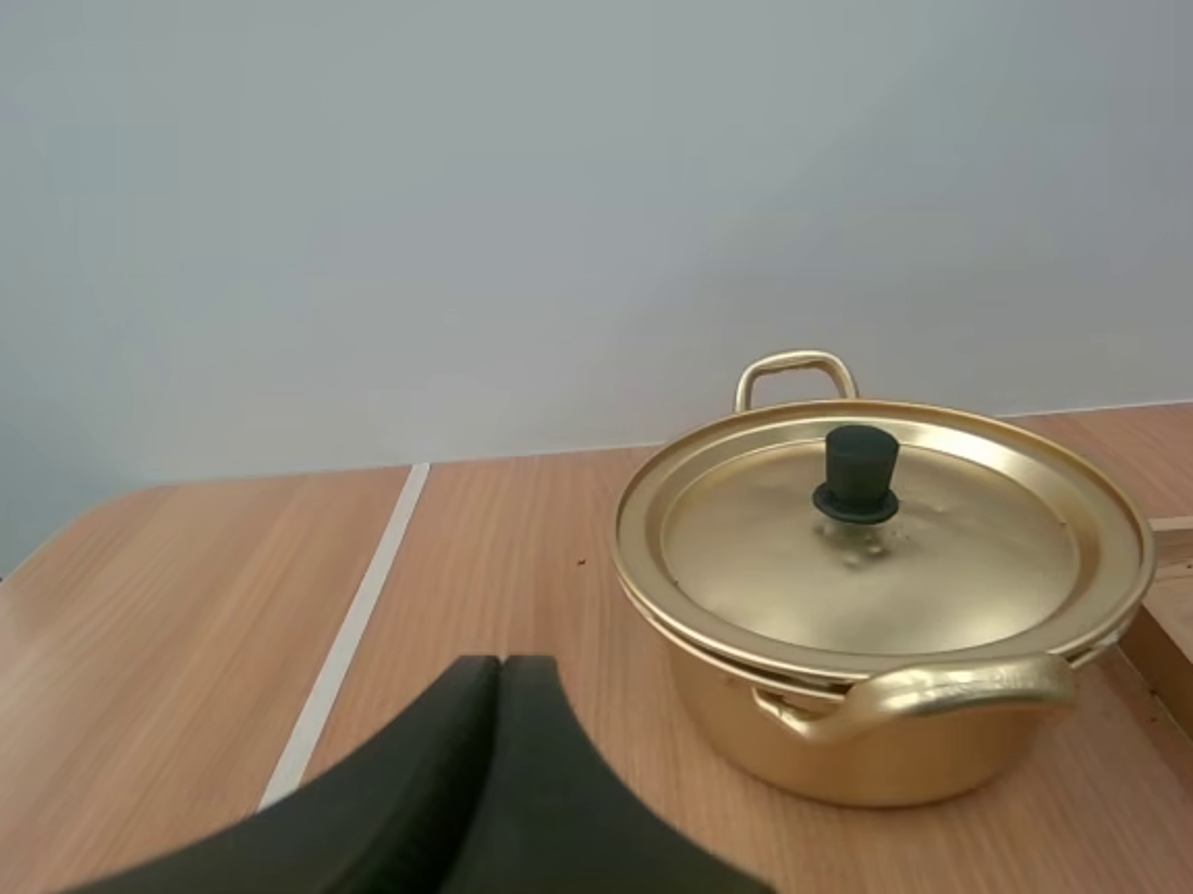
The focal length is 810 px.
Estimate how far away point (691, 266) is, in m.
0.434
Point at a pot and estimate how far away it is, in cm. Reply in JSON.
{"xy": [889, 656], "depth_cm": 21.5}
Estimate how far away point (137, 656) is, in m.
0.372
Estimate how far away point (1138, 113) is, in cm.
38.2
